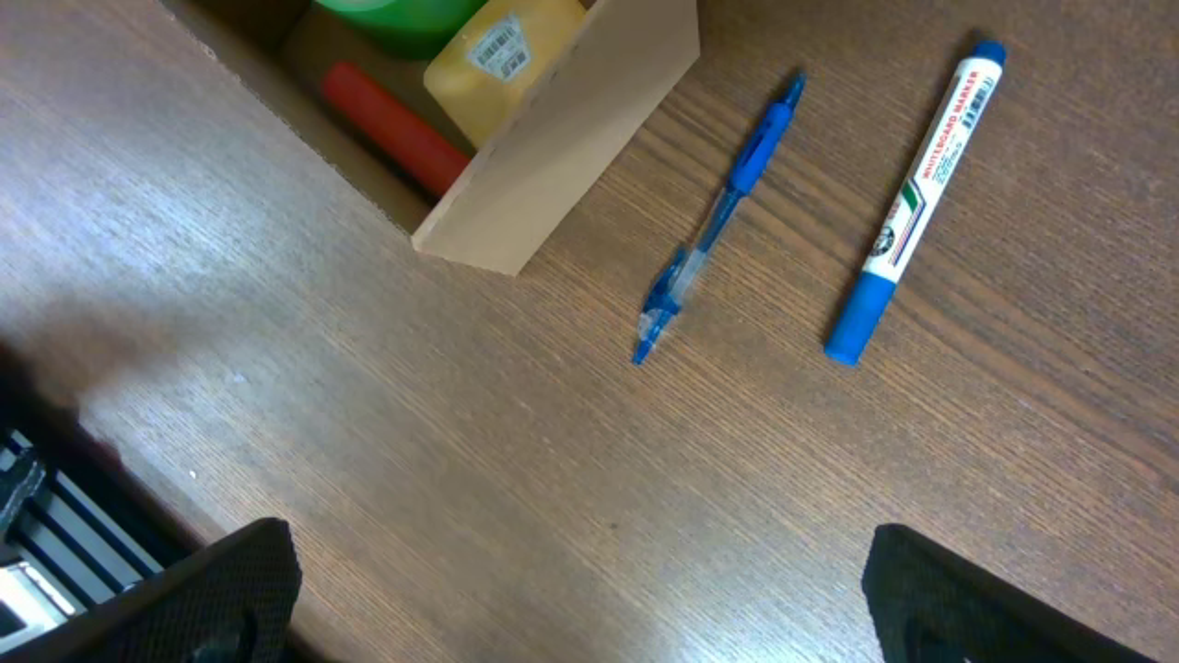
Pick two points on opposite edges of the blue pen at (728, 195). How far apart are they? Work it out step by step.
Real size ~ 14.2 cm
Edges: (634, 352), (802, 73)
Size in the image = sqrt((802 - 634)**2 + (352 - 73)**2) = 326 px
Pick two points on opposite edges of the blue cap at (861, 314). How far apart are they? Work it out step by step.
Real size ~ 3.8 cm
Edges: (839, 359), (880, 277)
Size in the image = sqrt((880 - 839)**2 + (359 - 277)**2) = 92 px
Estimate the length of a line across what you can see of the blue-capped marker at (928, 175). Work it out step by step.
Real size ~ 14.0 cm
Edges: (840, 360), (993, 41)
Size in the image = sqrt((993 - 840)**2 + (360 - 41)**2) = 354 px
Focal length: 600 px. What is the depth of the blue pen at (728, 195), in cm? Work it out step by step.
Distance from the camera = focal length * real size / size in the image = 600 * 14.2 / 326 = 26.1 cm
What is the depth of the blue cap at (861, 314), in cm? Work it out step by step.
Distance from the camera = focal length * real size / size in the image = 600 * 3.8 / 92 = 24.8 cm
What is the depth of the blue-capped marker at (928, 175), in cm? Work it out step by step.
Distance from the camera = focal length * real size / size in the image = 600 * 14.0 / 354 = 23.7 cm
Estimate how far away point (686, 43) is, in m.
0.25
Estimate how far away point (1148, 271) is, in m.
0.23
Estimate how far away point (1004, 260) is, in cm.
24.5
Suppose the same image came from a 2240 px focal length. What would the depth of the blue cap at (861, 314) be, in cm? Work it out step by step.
Distance from the camera = focal length * real size / size in the image = 2240 * 3.8 / 92 = 92.5 cm
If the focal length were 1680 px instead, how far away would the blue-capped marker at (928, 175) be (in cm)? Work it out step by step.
Distance from the camera = focal length * real size / size in the image = 1680 * 14.0 / 354 = 66.4 cm
